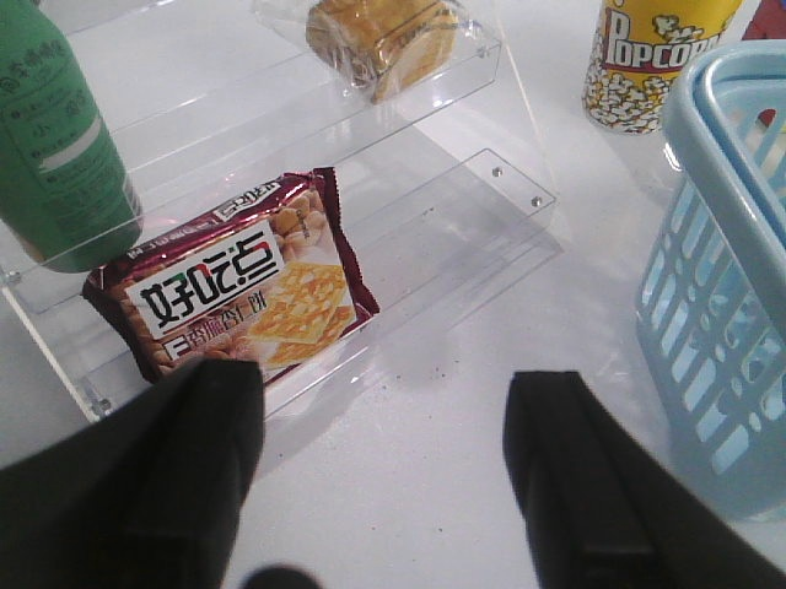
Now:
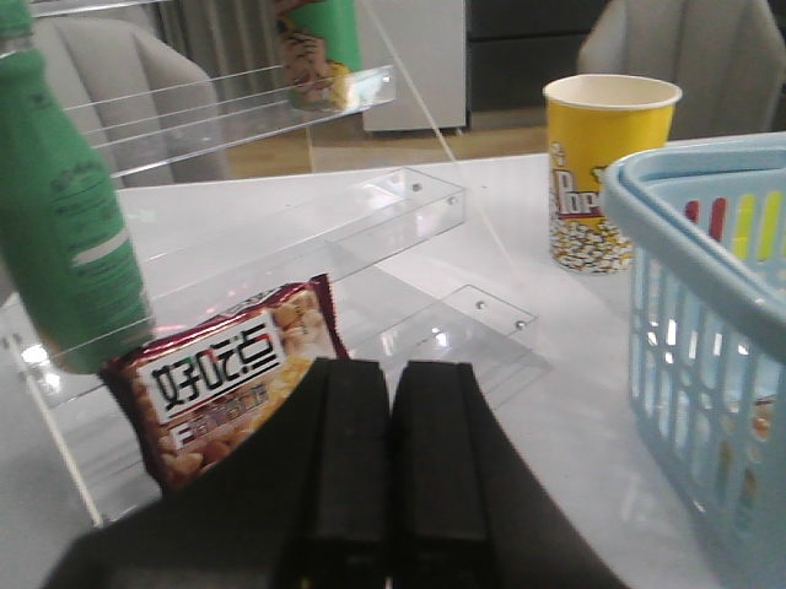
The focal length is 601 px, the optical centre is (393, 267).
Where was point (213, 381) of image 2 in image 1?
[207, 294]
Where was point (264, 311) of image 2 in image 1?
[262, 218]
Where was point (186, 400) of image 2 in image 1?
[180, 316]
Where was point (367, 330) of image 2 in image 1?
[370, 192]
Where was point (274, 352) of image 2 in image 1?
[273, 260]
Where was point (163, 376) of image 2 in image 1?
[154, 294]
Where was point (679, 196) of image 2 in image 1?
[756, 105]
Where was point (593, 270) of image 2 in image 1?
[626, 129]
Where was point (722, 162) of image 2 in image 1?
out of view
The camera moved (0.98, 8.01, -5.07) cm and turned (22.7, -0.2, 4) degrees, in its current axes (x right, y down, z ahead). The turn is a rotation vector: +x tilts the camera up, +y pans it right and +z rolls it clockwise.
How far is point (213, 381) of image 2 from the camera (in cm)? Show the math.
Same point in image 1: (207, 294)
Lens distortion: small
With the camera's turn undone = (207, 294) rotated by (-22.7, 0.2, -4) degrees = (201, 566)
Parallax in y = 566 - 381 = 185 px
Pixels from centre = 566 - 267 = 299 px
Depth = (focal length * move down - pixels from centre * move ahead) / parallax = (601 * 8.01 - 299 * (-5.07)) / 185 = (4814.01 - (-1515.93)) / 185 = 6329.94 / 185 = 34.2 cm
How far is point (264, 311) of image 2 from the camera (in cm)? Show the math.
Same point in image 1: (262, 218)
Lens distortion: small
With the camera's turn undone = (262, 218) rotated by (-22.7, 0.2, -4) degrees = (263, 472)
Parallax in y = 472 - 311 = 161 px
Pixels from centre = 472 - 267 = 205 px
Depth = (focal length * move down - pixels from centre * move ahead) / parallax = (601 * 8.01 - 205 * (-5.07)) / 161 = (4814.01 - (-1039.35)) / 161 = 5853.36 / 161 = 36.4 cm
